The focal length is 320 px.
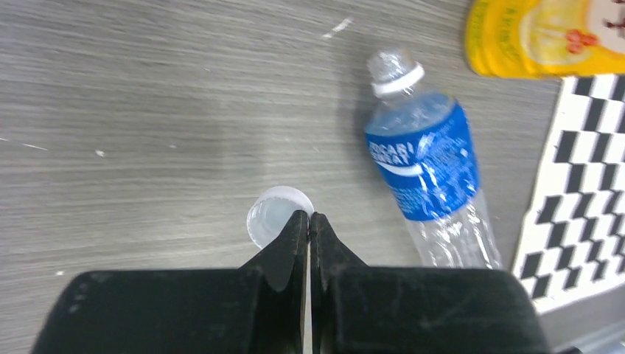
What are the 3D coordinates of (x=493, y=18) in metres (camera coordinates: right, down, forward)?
(0.129, -0.113, 0.225)

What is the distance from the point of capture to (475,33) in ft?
0.78

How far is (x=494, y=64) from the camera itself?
0.787 feet

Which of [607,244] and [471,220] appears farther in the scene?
[607,244]

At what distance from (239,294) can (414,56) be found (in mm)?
243

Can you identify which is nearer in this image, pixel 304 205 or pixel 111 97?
pixel 304 205

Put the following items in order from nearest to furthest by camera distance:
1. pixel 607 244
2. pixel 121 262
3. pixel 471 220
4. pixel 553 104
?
1. pixel 121 262
2. pixel 471 220
3. pixel 553 104
4. pixel 607 244

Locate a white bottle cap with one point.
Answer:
(274, 214)

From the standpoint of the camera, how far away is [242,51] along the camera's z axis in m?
0.19

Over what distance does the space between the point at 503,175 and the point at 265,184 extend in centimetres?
24.9

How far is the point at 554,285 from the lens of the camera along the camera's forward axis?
43.2 centimetres

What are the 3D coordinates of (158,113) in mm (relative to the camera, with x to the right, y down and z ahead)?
(-86, -36, 178)

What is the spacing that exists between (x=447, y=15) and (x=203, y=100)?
0.19m

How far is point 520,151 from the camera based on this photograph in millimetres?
322

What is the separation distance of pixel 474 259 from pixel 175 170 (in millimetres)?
226

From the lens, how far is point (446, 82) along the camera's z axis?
0.26 m

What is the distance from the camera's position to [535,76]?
0.23m

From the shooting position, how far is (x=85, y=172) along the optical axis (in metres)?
0.17
